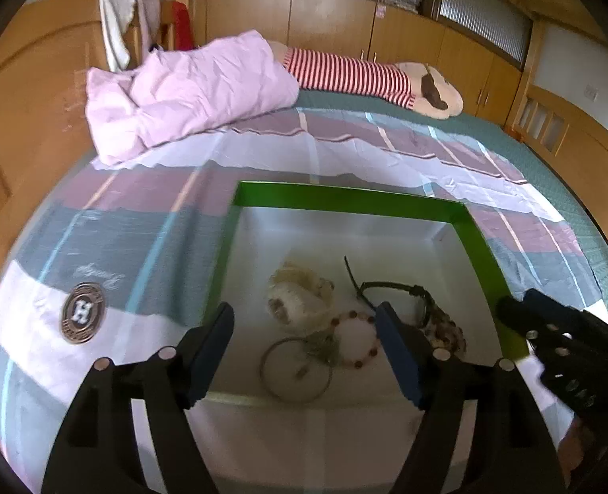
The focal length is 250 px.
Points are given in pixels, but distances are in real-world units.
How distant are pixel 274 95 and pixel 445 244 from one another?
1.690 ft

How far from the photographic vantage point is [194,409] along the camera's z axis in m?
0.16

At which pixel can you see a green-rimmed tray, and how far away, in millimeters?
(344, 199), 259 millimeters

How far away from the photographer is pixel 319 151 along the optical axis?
43.8 cm

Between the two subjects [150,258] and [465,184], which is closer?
[150,258]

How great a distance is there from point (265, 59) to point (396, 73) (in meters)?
0.58

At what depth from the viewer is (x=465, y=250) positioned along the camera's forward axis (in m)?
0.26

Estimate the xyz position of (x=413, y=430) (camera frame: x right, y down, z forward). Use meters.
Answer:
(0.098, 0.165, 0.157)

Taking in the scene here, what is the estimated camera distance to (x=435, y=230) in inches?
11.50

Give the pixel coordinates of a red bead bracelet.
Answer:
[354, 339]

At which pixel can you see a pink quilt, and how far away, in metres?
(183, 96), 0.409 metres

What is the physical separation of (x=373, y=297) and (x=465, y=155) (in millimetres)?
584

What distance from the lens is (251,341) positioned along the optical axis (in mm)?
207

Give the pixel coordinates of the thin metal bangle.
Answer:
[296,372]

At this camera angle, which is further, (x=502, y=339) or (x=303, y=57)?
(x=303, y=57)

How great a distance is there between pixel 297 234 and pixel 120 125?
423 millimetres

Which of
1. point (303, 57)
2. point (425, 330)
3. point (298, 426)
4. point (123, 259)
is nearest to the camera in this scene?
point (298, 426)

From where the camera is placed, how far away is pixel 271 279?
0.728ft

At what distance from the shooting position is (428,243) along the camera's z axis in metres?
0.30

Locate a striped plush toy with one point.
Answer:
(343,75)

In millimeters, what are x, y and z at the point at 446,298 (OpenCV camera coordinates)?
(169, 62, 252)

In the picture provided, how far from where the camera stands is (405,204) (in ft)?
0.86
